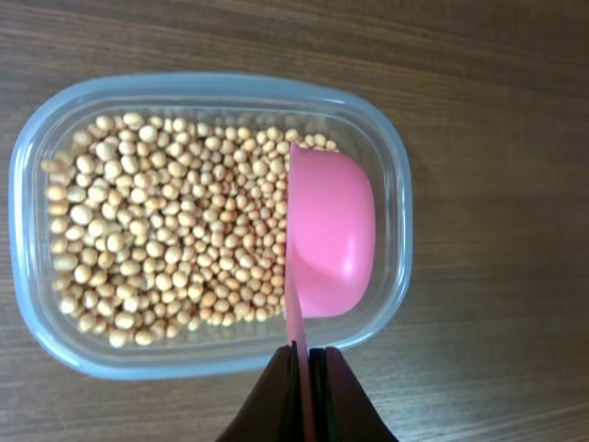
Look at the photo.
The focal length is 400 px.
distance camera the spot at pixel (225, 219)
It's roughly 7.3 inches from the lens.
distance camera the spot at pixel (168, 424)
It's roughly 9.0 inches from the lens.
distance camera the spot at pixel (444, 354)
It's roughly 11.0 inches from the lens.
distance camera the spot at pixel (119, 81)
It's roughly 5.8 inches from the lens.
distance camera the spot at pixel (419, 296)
It's roughly 10.7 inches from the lens.
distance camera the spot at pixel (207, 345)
It's roughly 6.6 inches from the lens.
